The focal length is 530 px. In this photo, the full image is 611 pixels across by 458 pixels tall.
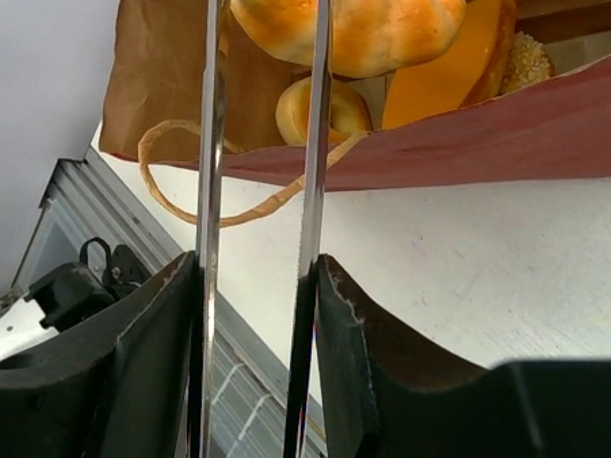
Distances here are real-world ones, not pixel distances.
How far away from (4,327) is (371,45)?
54.5 centimetres

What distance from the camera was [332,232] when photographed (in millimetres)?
548

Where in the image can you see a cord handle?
(258, 210)

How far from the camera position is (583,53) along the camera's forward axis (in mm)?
409

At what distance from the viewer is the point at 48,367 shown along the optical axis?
0.068 m

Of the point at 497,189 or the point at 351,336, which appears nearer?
the point at 351,336

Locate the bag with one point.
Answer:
[523, 129]

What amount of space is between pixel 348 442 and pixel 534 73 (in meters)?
0.362

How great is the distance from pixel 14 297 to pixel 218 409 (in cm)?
50.1

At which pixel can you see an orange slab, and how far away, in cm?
[449, 68], 36.0 cm

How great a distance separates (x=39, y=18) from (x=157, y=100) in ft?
1.518

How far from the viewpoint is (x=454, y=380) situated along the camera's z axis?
0.066m

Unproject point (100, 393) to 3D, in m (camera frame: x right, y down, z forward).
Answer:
(-0.026, 0.021, 0.067)

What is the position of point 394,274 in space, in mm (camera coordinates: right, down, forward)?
(83, 42, 507)

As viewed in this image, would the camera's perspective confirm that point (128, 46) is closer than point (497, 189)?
Yes

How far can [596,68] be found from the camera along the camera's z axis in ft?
0.604

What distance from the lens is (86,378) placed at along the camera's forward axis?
6.4 centimetres

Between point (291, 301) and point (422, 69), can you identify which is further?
point (291, 301)

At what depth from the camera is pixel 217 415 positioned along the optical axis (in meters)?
0.632

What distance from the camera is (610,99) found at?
0.214 metres
